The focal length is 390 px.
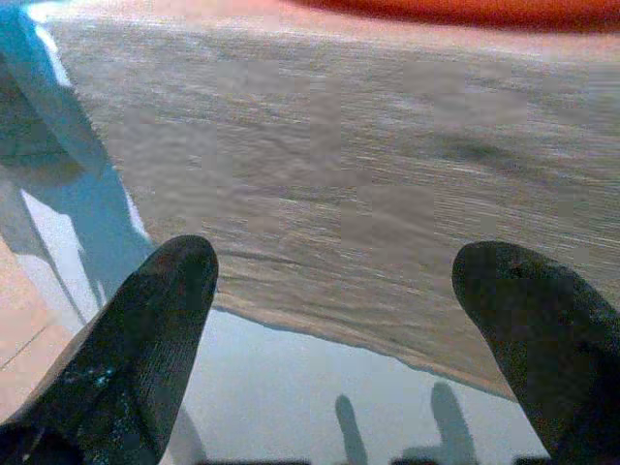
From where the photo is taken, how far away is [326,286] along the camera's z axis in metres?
0.232

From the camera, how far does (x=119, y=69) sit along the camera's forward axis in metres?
0.180

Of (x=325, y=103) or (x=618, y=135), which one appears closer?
(x=618, y=135)

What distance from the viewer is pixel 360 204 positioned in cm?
18.0

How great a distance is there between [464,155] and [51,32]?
192 millimetres

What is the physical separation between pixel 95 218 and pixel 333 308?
191 millimetres

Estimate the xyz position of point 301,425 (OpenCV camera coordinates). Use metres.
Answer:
(-0.010, 0.201, 0.393)

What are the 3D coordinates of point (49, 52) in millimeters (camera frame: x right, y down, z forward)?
(-127, -84, 187)

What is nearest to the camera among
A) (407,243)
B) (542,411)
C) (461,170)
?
(542,411)

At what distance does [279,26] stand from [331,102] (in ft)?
0.111

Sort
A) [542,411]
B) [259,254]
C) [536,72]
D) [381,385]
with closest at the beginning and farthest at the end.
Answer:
1. [542,411]
2. [536,72]
3. [259,254]
4. [381,385]

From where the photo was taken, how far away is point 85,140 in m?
0.226

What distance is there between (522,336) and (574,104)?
8.5 cm

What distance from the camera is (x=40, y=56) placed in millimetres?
190

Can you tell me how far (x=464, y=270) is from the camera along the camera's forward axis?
9.9 centimetres

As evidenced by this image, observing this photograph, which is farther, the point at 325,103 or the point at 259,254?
the point at 259,254

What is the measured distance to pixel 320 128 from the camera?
0.161 metres

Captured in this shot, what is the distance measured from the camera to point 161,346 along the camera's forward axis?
0.067 meters

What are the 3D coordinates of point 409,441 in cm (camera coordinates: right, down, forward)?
(8.3, 18.3, 33.1)

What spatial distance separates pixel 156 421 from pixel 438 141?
12.7cm

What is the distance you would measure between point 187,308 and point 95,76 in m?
0.162

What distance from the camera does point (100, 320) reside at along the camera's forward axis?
0.213 ft
